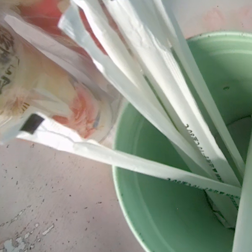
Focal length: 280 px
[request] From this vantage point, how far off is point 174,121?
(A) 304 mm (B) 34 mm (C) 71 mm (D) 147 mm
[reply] D
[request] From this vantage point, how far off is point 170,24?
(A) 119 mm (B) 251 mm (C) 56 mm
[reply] A
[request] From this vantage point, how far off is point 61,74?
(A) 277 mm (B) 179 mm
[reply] A
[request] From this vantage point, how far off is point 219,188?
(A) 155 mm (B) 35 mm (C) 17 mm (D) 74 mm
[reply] A
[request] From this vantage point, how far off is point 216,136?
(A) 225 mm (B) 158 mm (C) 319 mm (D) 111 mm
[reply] B
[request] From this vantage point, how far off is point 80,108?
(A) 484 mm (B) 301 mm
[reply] B
